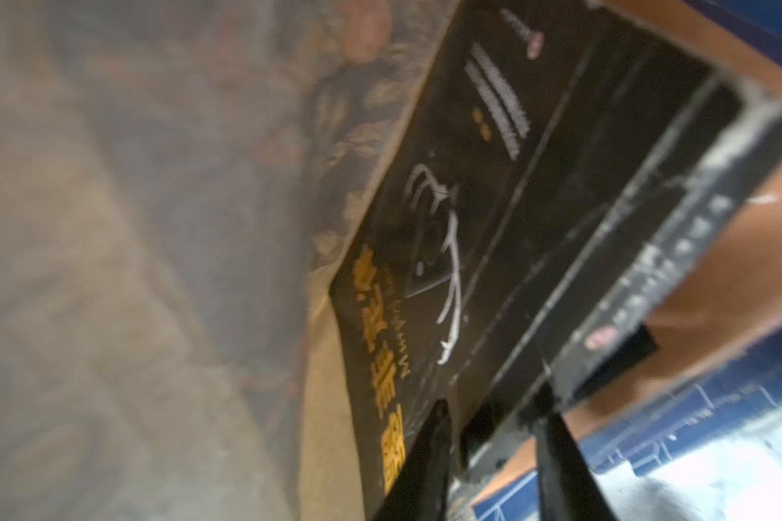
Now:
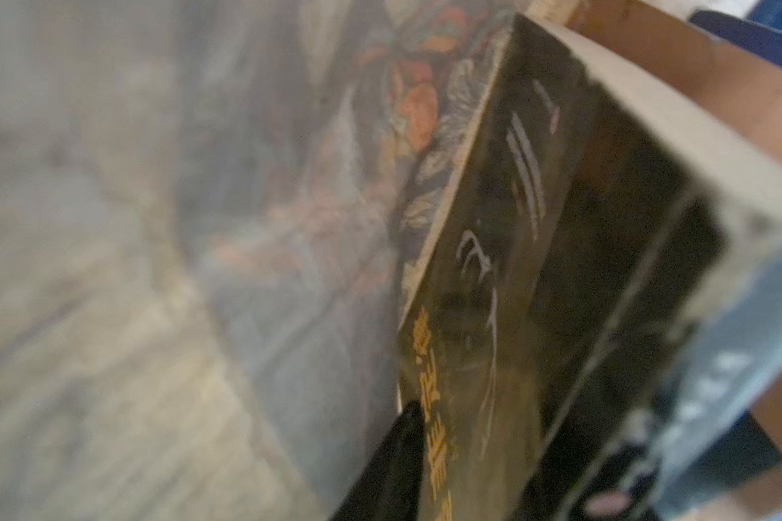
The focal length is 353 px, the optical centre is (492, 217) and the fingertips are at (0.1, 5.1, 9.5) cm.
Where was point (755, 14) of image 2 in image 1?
out of view
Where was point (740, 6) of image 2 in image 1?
out of view
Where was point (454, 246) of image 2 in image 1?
[403, 182]
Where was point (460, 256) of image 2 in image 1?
[410, 190]
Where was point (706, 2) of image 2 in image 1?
out of view
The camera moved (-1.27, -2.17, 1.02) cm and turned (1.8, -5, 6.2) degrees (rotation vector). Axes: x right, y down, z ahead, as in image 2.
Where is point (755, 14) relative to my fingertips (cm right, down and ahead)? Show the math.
Same point in image 1: out of view, so can't triangulate
Estimated depth ≈ 16.1 cm
Right of the camera ≈ 12.0 cm
Down from the camera ≈ -8.6 cm
From the fingertips = (right, down, depth) - fingertips = (12.0, -8.6, 16.1) - (0.1, 5.1, 9.5) = (11.9, -13.7, 6.6) cm
Between the fingers? no
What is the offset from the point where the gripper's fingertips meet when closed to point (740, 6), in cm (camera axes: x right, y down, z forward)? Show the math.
Same point in image 1: out of view, so can't triangulate
Estimated depth ≈ 17.1 cm
Right of the camera ≈ 12.1 cm
Down from the camera ≈ -9.6 cm
From the fingertips = (right, down, depth) - fingertips = (12.1, -9.6, 17.1) - (0.1, 5.1, 9.5) = (12.0, -14.7, 7.6) cm
Between the fingers? no
